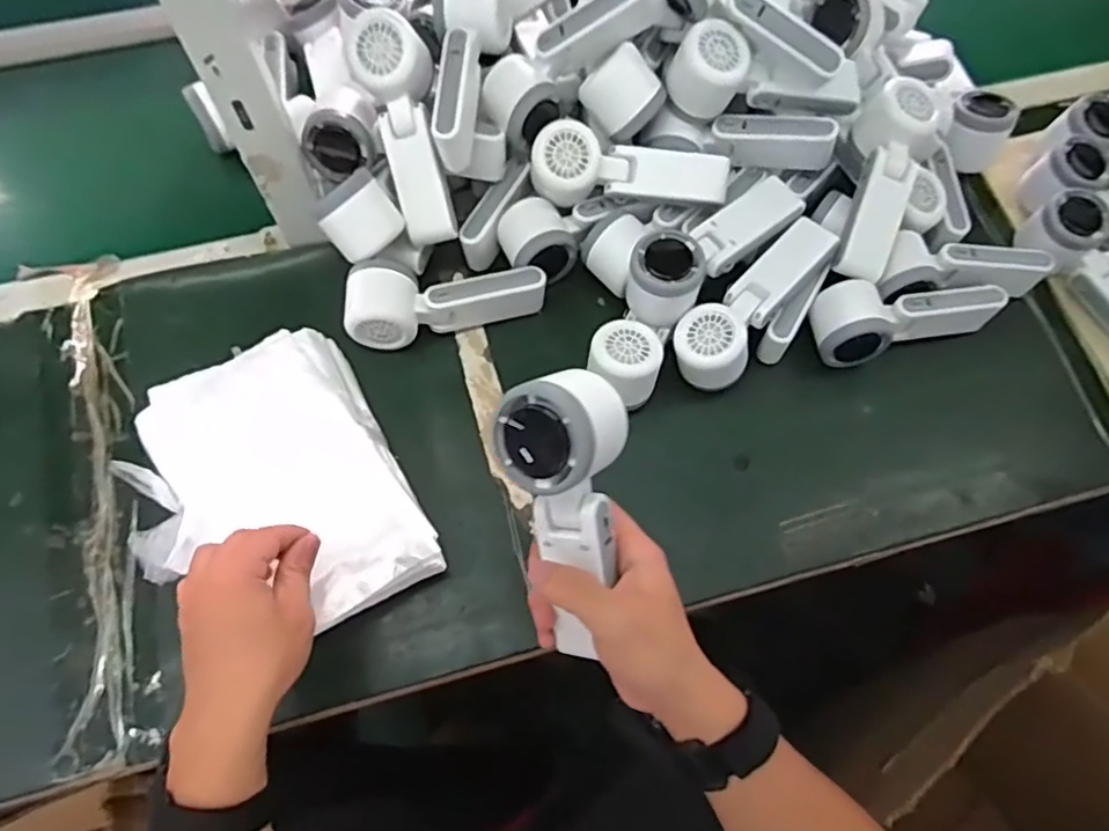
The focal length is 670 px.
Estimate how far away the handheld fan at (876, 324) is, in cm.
57.6
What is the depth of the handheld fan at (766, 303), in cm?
56.5
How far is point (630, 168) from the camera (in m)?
0.539
